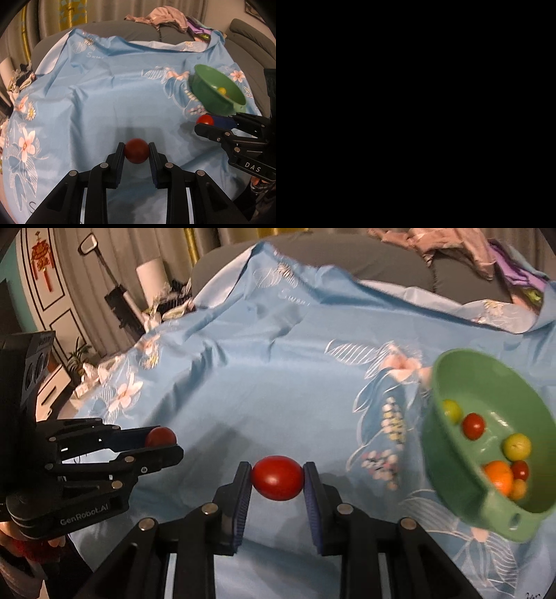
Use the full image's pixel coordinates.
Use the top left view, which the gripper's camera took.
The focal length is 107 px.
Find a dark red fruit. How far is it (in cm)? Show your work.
Pixel: (136, 151)
Edges: (136, 164), (137, 138)
Span in pixels = sqrt((137 - 136)^2 + (164 - 138)^2) = 26 px
Actual span: about 2.7 cm
Depth = focal length * actual span / span in pixels = 107 * 2.7 / 26 = 11.1 cm
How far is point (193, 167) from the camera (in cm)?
14.2
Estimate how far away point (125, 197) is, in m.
0.12
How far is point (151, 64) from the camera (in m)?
0.39
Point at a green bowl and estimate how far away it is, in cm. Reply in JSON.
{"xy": [204, 89], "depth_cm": 22.8}
